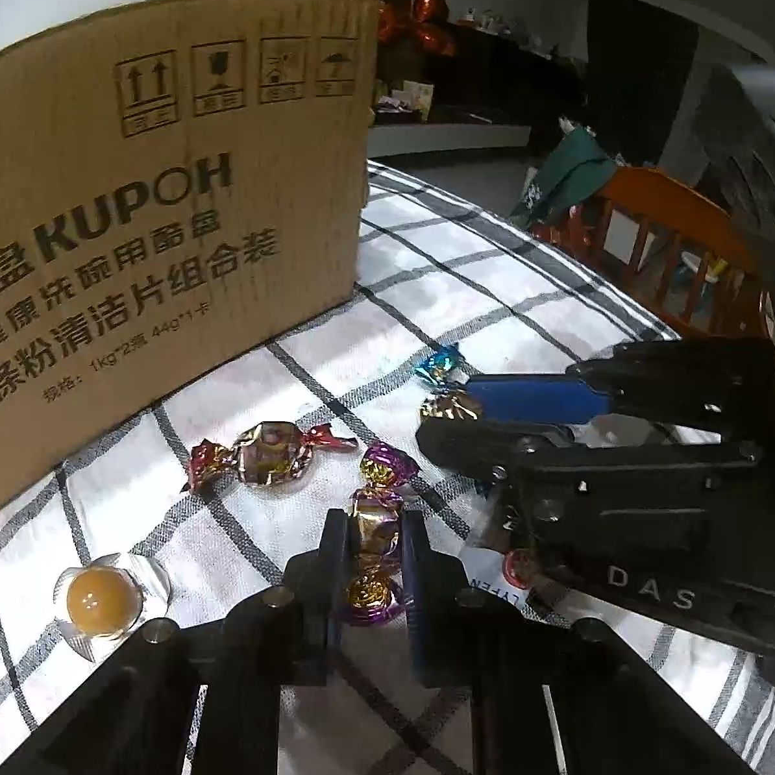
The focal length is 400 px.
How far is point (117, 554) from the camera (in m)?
0.114
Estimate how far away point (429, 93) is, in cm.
182.8
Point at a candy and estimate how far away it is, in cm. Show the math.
Position in the image: (272, 452)
Endpoints: (268, 421), (271, 484)
Size in the image = sqrt((271 - 268)**2 + (484 - 421)**2) = 63 px
Physical size ~ 2.1 cm
Depth = focal length * physical size / size in the image = 400 * 2.1 / 63 = 13.3 cm
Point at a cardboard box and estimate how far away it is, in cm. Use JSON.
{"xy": [135, 195], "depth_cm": 8.7}
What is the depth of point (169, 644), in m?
0.063
